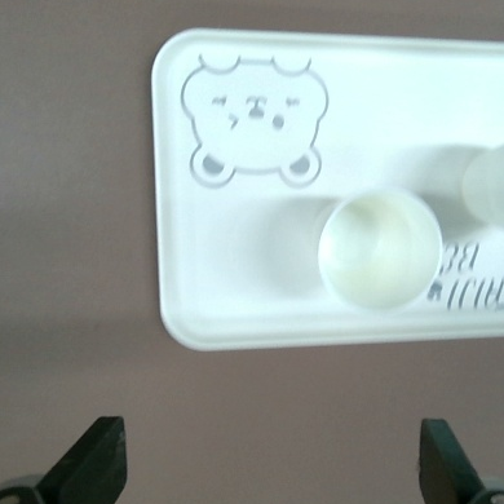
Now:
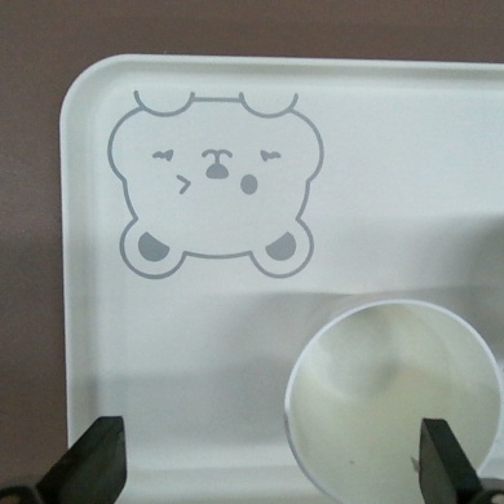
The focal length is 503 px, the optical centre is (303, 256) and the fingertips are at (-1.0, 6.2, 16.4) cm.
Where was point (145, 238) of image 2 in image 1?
[207, 159]
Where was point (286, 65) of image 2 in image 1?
[303, 38]
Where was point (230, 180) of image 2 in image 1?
[265, 119]
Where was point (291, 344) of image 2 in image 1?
[306, 232]
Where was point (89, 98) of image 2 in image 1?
[169, 60]
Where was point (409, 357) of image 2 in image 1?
[384, 239]
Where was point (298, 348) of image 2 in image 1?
[311, 235]
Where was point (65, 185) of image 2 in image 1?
[156, 121]
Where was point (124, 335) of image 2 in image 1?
[194, 226]
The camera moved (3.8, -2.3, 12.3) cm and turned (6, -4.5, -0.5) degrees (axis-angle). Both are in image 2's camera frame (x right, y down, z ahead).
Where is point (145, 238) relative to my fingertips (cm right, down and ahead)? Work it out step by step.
In image 1: (207, 159)
Lens distortion: small
Corrected for the turn = (207, 159) rotated by (-6, 4.5, 0.5) degrees = (249, 213)
Parallax in x = 249 − 145 = 104 px
Pixels from centre = 249 − 303 = -54 px
Depth = (focal length × move right − pixels from centre × move ahead) ÷ parallax = (503 × 3.8 − (-54) × 12.3) ÷ 104 = (1911.4 − (-664.2)) ÷ 104 = 2575.6 ÷ 104 = 24.8 cm
Right of the camera = (x − centre x) × depth ÷ focal length = (145 − 303) × 24.8 ÷ 503 = -7.8 cm
Down from the camera = (y − centre y) × depth ÷ focal length = (238 − 256) × 24.8 ÷ 503 = -0.9 cm
From the fingertips = (right, down, depth) − fingertips = (-7.8, -0.9, 24.8) − (-1.0, 6.2, 16.4) = (-6.8, -7.1, 8.4) cm
If I closed now, would that point be between the fingertips? no
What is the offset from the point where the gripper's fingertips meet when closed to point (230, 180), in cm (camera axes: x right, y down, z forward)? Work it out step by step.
In image 1: (265, 119)
Lens distortion: small
Corrected for the turn = (265, 119) rotated by (-6, 4.5, 0.5) degrees = (306, 174)
Parallax in x = 306 − 230 = 76 px
Pixels from centre = 306 − 303 = 3 px
Depth = (focal length × move right − pixels from centre × move ahead) ÷ parallax = (503 × 3.8 − 3 × 12.3) ÷ 76 = (1911.4 − 36.9) ÷ 76 = 1874.5 ÷ 76 = 24.7 cm
Right of the camera = (x − centre x) × depth ÷ focal length = (230 − 303) × 24.7 ÷ 503 = -3.6 cm
Down from the camera = (y − centre y) × depth ÷ focal length = (180 − 256) × 24.7 ÷ 503 = -3.7 cm
From the fingertips = (right, down, depth) − fingertips = (-3.6, -3.7, 24.7) − (-1.0, 6.2, 16.4) = (-2.6, -9.9, 8.3) cm
If I closed now, would that point be between the fingertips? no
